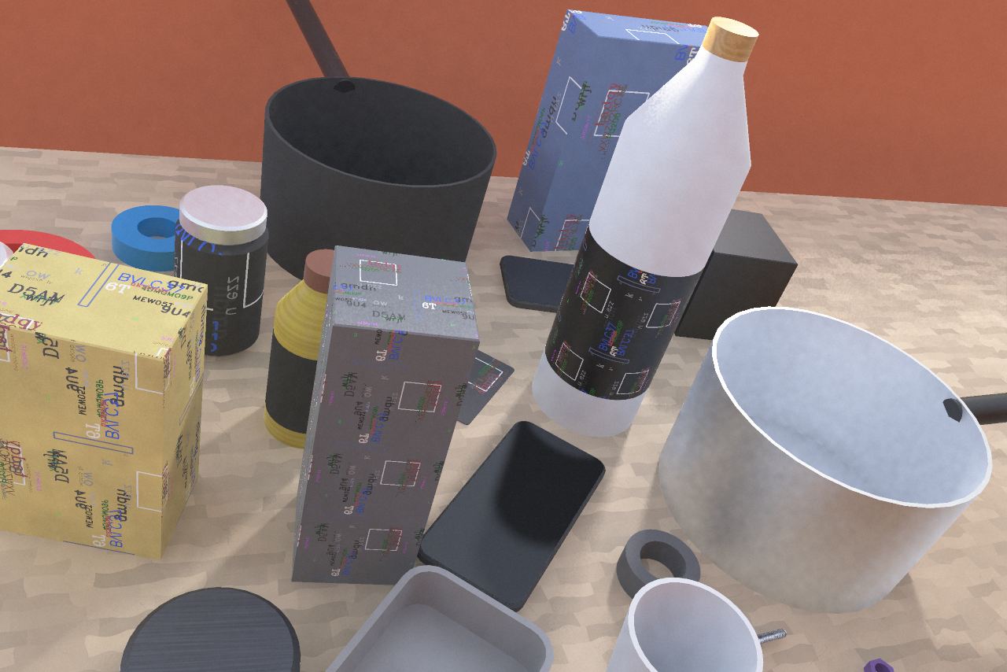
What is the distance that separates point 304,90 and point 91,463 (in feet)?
1.45

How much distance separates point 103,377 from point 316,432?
0.10 metres

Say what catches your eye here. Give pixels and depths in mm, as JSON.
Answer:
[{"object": "phone", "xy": [513, 514], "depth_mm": 584}]

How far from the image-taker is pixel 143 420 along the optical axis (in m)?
0.43

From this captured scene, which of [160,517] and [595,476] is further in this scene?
[595,476]

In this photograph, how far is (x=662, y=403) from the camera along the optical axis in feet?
2.40

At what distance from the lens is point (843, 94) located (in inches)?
50.10

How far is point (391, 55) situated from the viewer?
1012 millimetres

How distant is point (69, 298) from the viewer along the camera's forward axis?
427mm

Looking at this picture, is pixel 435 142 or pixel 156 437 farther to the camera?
pixel 435 142

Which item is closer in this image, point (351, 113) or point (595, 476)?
point (595, 476)

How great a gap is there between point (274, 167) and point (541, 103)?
0.883ft

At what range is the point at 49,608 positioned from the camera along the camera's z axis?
1.517 ft

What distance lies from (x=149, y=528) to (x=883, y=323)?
0.77m

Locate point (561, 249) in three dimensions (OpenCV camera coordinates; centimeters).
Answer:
(5.9, -8.9, 88.6)

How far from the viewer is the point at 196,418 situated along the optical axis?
50.8cm

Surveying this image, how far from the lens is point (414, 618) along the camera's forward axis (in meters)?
0.51

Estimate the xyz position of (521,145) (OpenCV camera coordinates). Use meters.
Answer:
(0.025, -0.253, 1.150)
